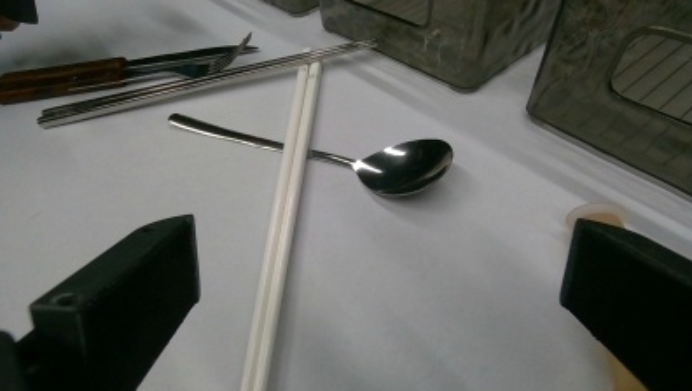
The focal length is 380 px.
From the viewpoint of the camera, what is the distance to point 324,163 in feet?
0.681

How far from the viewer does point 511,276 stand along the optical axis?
152 millimetres

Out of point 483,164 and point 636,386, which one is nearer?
point 636,386

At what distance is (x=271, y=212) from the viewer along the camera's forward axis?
188 mm

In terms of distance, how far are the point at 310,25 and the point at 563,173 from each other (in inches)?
9.18

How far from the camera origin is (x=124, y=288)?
60 mm

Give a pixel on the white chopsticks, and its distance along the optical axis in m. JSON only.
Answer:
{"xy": [283, 206], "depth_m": 0.190}

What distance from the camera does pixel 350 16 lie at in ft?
0.900

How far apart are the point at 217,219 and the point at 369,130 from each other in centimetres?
9.8

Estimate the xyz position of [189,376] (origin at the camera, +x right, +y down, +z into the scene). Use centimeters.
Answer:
(-5.8, 6.8, 13.9)

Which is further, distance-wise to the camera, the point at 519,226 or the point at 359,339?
the point at 519,226

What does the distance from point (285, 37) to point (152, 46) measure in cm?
12.0

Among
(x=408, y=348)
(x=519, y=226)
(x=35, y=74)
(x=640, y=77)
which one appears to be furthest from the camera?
(x=35, y=74)

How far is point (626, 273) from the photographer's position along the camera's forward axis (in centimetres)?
7.2

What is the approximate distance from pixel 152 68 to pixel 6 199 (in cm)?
13.2

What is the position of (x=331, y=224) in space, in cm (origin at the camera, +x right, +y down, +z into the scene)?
(-0.7, 1.4, 17.9)

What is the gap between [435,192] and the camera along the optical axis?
18.5 cm

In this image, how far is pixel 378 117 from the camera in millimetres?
228
